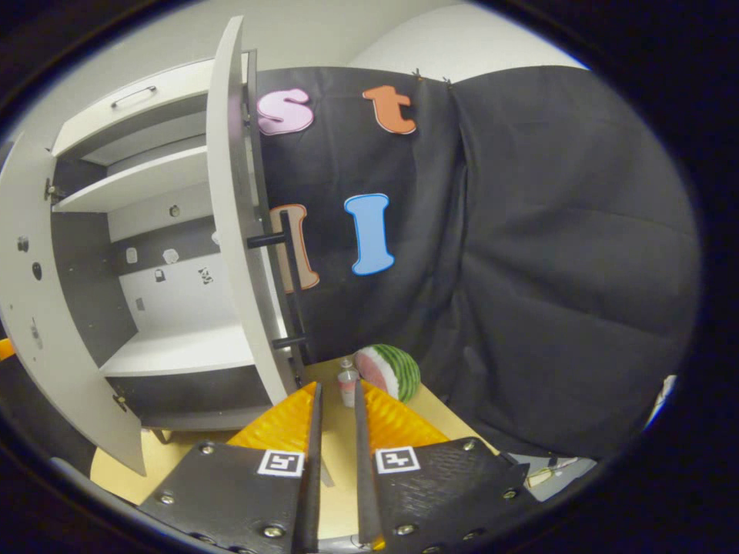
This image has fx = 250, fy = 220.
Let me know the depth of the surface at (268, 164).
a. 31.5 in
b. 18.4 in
b. 18.4 in
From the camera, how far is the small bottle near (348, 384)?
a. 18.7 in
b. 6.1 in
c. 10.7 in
a. 18.7 in
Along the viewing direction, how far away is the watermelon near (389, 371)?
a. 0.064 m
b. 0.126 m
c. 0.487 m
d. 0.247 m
c. 0.487 m
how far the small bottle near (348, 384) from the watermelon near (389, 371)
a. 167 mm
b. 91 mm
b. 91 mm
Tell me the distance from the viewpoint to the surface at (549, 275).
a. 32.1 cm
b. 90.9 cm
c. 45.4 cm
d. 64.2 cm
c. 45.4 cm
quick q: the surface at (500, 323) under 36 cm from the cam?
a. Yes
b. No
b. No
